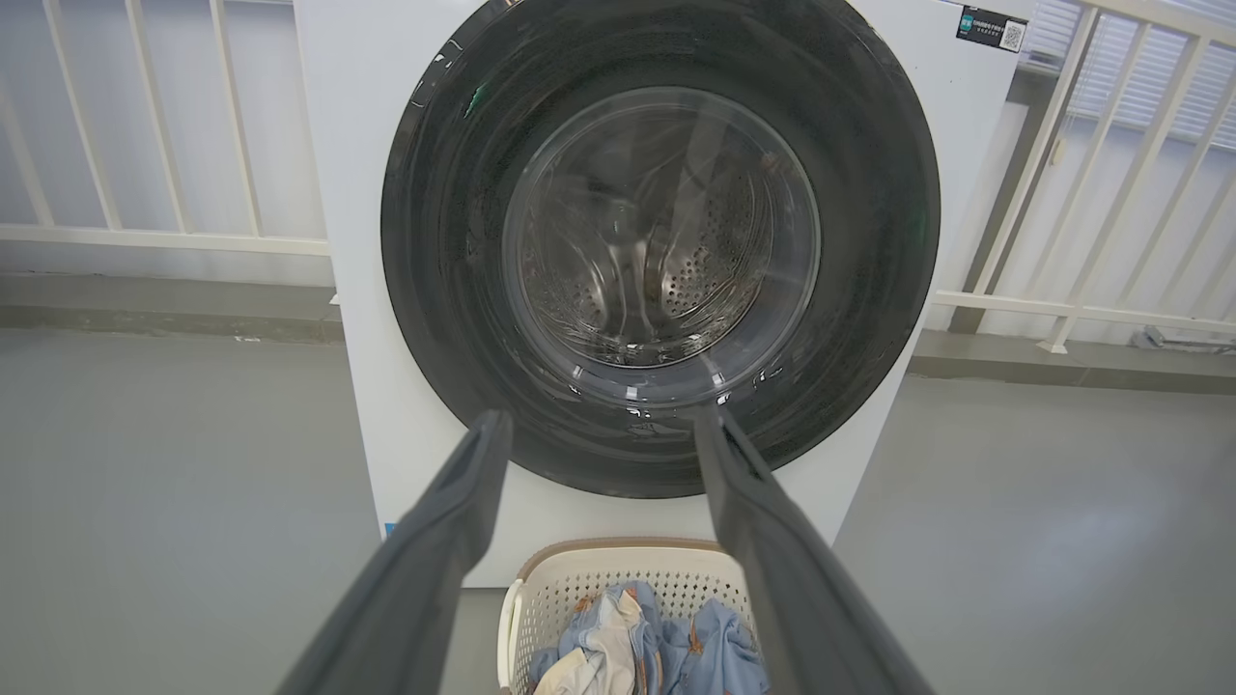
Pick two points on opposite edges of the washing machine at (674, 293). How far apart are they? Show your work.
Actual size ≈ 50.5 cm
Edges: (338, 293), (928, 293)
Size in pixels = 928 - 338 = 590 px
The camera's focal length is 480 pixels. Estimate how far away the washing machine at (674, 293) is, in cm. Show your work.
Depth = focal length * actual size / size in pixels = 480 * 50.5 / 590 = 41.1 cm
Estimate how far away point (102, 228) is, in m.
1.091
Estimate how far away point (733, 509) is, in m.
0.082
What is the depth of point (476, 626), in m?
0.559
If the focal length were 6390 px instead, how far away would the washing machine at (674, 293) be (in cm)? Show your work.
Depth = focal length * actual size / size in pixels = 6390 * 50.5 / 590 = 546.9 cm
